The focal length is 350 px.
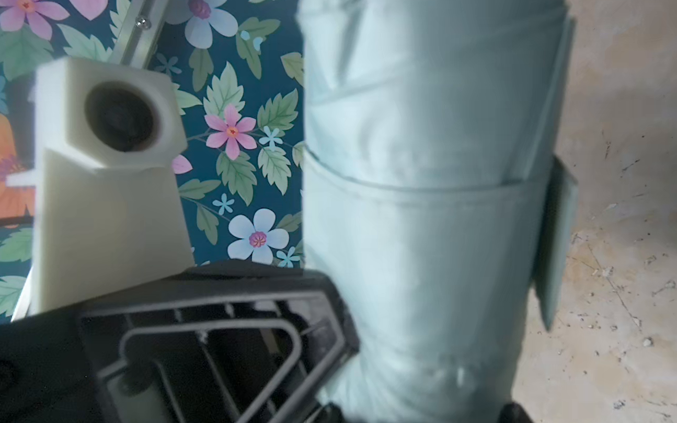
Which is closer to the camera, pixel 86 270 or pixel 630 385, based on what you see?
pixel 86 270

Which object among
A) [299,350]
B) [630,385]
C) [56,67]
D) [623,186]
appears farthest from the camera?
[623,186]

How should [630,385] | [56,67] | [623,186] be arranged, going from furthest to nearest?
1. [623,186]
2. [630,385]
3. [56,67]

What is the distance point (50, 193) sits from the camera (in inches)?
4.63

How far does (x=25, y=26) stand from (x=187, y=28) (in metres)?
0.158

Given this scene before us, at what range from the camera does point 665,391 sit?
0.666 feet

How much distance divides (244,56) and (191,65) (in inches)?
2.76

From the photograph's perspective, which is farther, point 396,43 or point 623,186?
point 623,186

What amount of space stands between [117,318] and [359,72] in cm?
8.3

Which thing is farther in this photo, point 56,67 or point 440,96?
point 56,67

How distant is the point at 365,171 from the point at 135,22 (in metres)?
0.523

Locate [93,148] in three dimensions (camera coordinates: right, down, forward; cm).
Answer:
(-6.9, -1.7, 11.8)

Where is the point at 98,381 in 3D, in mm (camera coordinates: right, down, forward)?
(-58, 39, 99)

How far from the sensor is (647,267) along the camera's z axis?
23.2 cm

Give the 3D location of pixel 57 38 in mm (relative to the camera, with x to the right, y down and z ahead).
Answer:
(-314, -183, 482)

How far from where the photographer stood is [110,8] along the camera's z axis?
492 mm

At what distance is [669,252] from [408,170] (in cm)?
29.0

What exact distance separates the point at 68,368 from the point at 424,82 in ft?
0.351

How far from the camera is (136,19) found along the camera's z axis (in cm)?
48.2

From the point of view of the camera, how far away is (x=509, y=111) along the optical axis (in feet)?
0.184

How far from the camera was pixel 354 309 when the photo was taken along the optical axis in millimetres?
77

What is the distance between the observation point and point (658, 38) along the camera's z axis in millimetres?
269

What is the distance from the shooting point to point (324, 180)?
0.072 metres
